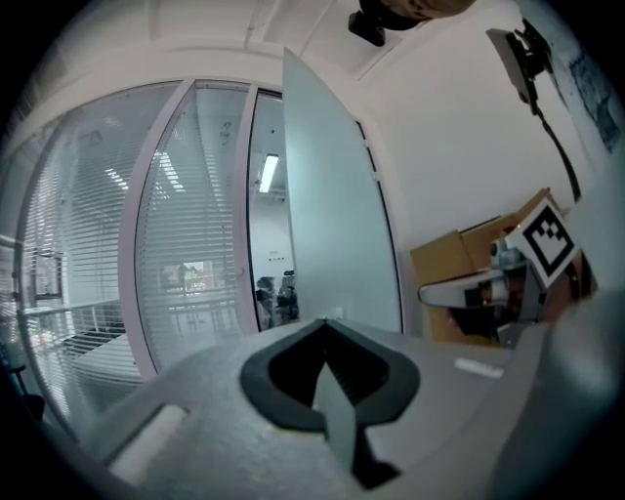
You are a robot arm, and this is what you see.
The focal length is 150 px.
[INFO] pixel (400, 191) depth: 103.5 centimetres
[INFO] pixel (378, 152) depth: 100.5 centimetres
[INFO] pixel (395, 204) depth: 95.3 centimetres
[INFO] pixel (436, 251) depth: 64.8 centimetres
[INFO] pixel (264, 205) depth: 393.9 centimetres
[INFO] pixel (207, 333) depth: 38.6 centimetres
